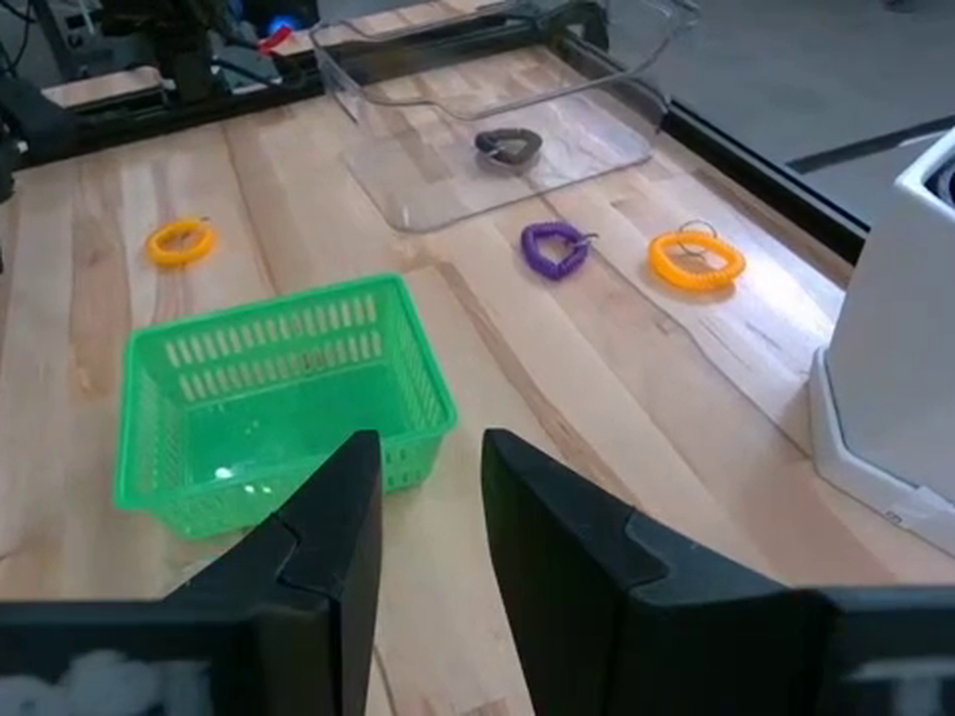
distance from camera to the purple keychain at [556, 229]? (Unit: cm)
45.6 centimeters
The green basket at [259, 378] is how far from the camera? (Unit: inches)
14.9 inches
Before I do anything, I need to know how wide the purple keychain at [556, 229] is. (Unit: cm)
4.5 centimeters
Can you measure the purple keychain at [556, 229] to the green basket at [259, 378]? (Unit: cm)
23.2 centimeters
